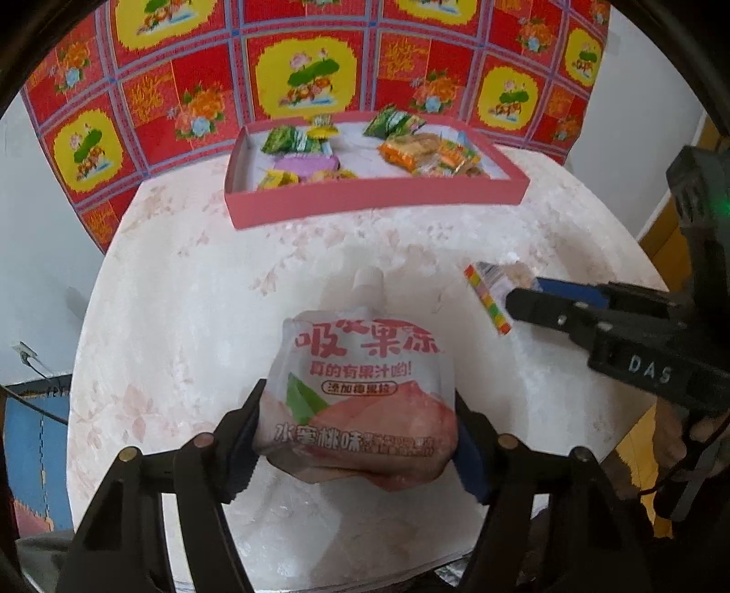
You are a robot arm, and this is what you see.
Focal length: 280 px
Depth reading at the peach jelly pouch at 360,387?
about 95 mm
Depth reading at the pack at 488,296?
about 164 mm
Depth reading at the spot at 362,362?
about 101 mm
